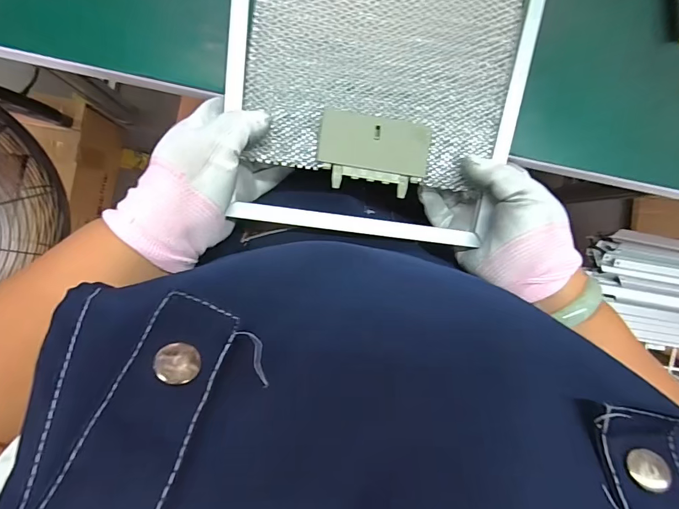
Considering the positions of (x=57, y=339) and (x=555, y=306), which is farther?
(x=555, y=306)

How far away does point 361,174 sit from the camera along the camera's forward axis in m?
0.305

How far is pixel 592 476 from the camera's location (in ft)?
0.483

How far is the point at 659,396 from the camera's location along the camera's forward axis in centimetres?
18.8

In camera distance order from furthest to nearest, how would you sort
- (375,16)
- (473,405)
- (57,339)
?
(375,16), (473,405), (57,339)

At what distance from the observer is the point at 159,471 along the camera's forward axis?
0.110 meters

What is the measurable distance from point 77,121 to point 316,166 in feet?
2.485

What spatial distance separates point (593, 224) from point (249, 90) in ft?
3.808

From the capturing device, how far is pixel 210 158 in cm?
24.6

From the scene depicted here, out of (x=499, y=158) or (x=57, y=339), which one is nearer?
(x=57, y=339)

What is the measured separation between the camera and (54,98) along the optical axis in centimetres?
79.8

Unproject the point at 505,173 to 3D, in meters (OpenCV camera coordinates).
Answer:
(0.119, -0.058, 0.290)

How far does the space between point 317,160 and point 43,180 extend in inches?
24.70

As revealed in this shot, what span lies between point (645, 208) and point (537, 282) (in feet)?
3.553

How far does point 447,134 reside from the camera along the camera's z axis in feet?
1.047

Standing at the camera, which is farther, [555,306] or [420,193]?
[420,193]

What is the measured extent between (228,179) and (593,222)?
46.74 inches

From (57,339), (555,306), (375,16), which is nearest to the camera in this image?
(57,339)

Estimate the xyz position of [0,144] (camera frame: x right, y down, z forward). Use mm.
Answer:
(-526, -170, 605)

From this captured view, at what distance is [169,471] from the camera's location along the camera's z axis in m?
0.111

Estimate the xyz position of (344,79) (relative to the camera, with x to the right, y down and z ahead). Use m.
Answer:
(0.003, -0.134, 0.304)

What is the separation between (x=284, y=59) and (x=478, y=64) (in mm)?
152

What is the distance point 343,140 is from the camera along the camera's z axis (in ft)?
0.986
